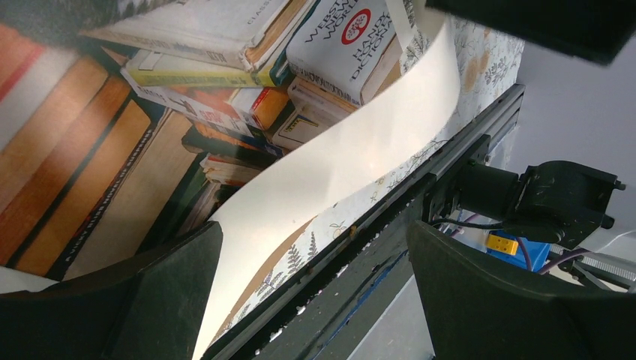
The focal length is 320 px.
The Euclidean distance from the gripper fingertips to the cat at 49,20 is 11 centimetres.
